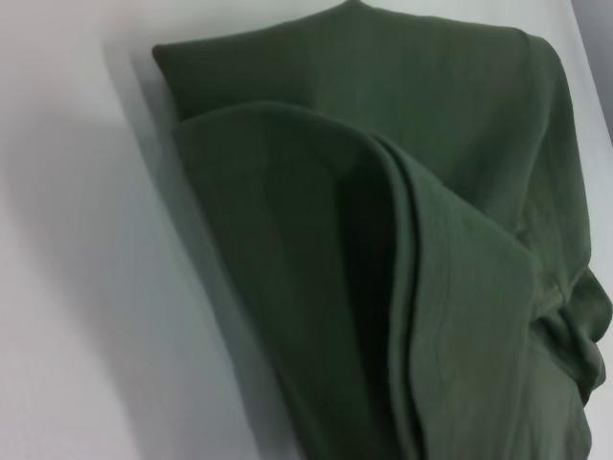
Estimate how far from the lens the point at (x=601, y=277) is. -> 18.6 inches.
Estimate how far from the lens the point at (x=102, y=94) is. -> 6.4 inches.
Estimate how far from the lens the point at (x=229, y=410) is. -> 6.7 inches.
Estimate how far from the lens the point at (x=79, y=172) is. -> 6.0 inches.
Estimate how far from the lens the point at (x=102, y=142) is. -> 6.2 inches.
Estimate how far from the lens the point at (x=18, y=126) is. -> 5.6 inches.
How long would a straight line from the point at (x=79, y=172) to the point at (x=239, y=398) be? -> 3.1 inches.
